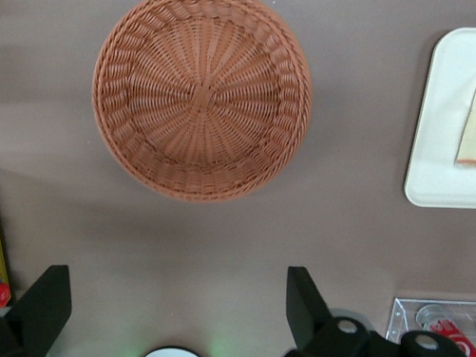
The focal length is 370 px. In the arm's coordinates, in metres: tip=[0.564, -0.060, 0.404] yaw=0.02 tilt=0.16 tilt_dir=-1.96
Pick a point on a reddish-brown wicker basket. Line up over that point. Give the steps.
Reddish-brown wicker basket: at (203, 91)
Where the gripper would land: (215, 106)
Error right in the picture ≈ -0.018 m
Error up in the picture ≈ 0.021 m
Picture right, in the arm's axes = (cos(yaw), sin(yaw)) = (cos(0.02), sin(0.02)) = (1.000, 0.020)
Picture up, in the arm's axes = (-sin(yaw), cos(yaw)) = (-0.020, 1.000)
Move = error right * picture right + error up * picture up = -0.018 * (1.000, 0.020) + 0.021 * (-0.020, 1.000) = (-0.018, 0.021) m
New position = tip + move = (0.564, -0.060) + (-0.018, 0.021) = (0.546, -0.039) m
Length of the move = sqrt((-0.018)^2 + 0.021^2) = 0.028 m
Lined up already (within 0.02 m)? 0.028 >= 0.02, so no
